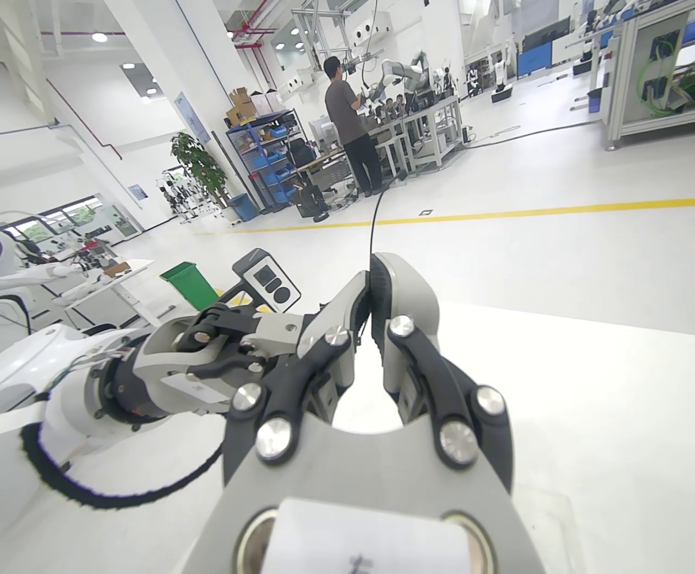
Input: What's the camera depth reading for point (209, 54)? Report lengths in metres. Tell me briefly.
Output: It's about 3.809 m away.
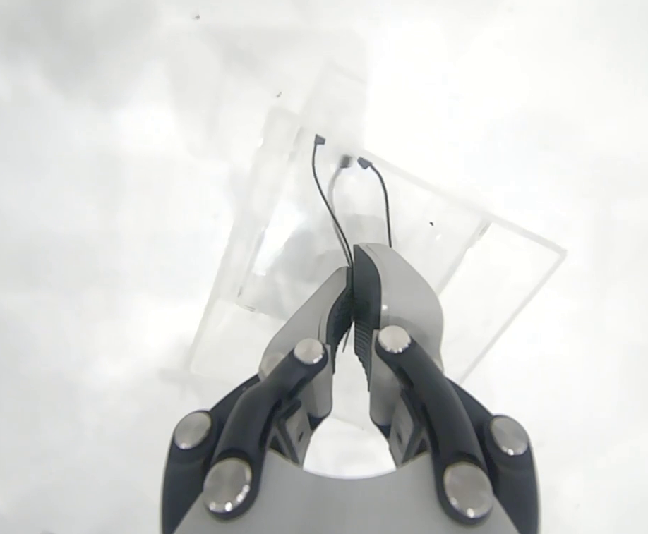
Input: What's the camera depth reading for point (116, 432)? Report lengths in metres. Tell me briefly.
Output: It's about 0.192 m away.
